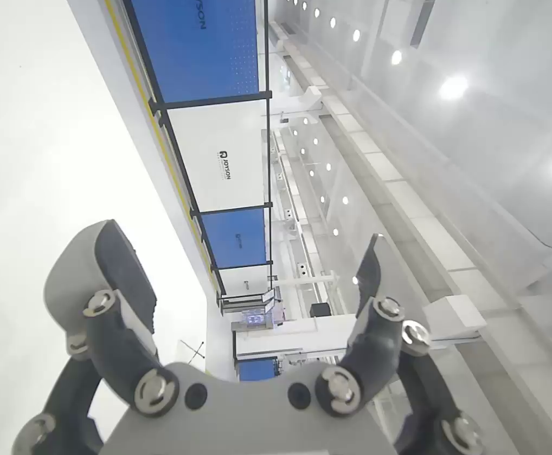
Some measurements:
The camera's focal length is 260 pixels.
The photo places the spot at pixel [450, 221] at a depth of 4.21 m.
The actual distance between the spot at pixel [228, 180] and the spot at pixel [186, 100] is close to 0.87 m.
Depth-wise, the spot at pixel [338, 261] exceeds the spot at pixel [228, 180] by 3.62 m.
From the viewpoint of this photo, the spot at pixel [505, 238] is 3.57 m away.
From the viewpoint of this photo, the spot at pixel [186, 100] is 2.08 m away.
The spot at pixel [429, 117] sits 4.20 m from the camera.
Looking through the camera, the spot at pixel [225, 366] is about 3.81 m away.
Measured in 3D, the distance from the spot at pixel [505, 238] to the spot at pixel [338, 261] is 3.17 m.
